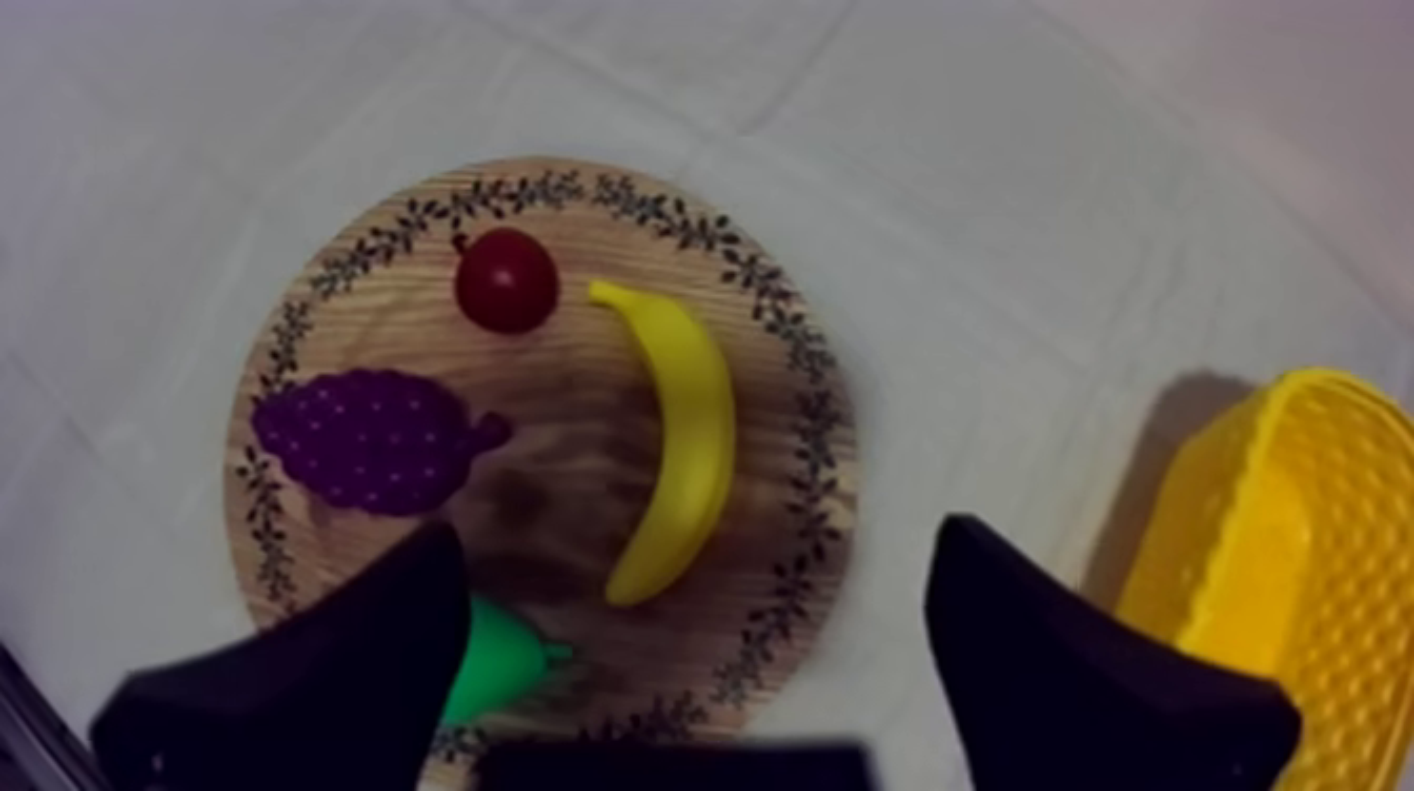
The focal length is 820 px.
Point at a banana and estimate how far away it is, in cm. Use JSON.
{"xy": [680, 348], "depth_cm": 35.2}
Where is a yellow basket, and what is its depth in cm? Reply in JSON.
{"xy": [1269, 590], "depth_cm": 38.5}
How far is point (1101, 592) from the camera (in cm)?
38.1
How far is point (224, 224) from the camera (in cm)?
37.8
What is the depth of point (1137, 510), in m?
0.391
